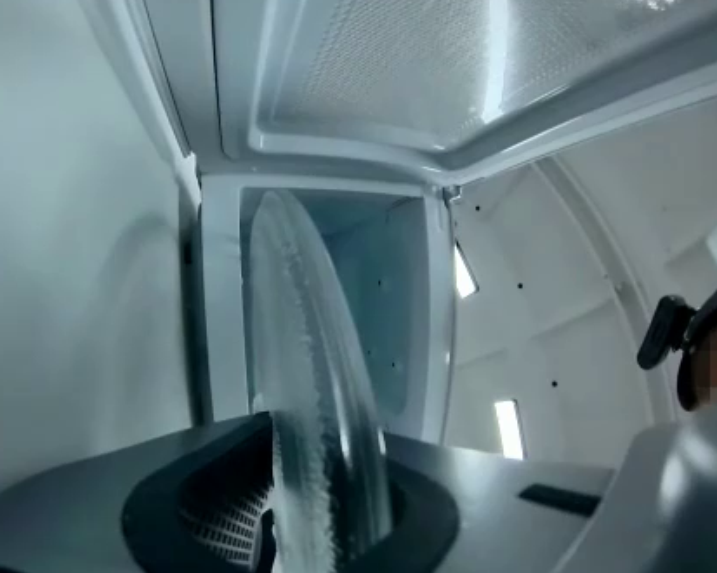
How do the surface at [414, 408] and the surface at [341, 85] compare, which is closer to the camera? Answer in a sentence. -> Between the surface at [414, 408] and the surface at [341, 85], the one that comes first in depth is the surface at [341, 85].
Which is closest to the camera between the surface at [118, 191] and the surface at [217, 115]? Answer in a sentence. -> Looking at the surface at [118, 191] and the surface at [217, 115], what sits nearer the lens is the surface at [118, 191].
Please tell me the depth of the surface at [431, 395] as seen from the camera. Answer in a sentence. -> The camera sees the surface at [431, 395] at a depth of 25.8 cm.
